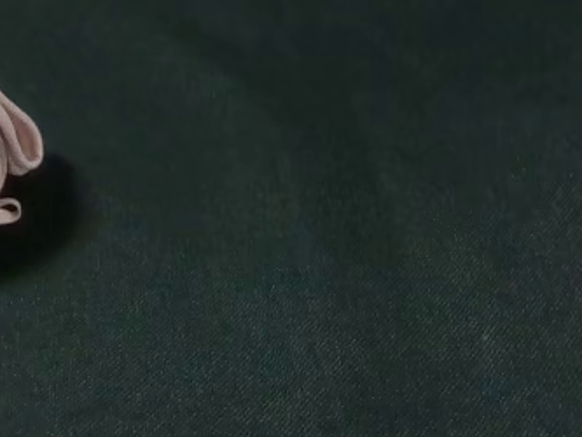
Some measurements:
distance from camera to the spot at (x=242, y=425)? around 435 mm
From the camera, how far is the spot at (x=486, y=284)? around 495 mm
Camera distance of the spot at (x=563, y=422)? around 447 mm
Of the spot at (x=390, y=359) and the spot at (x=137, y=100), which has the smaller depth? the spot at (x=390, y=359)
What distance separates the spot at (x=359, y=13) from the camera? around 635 mm
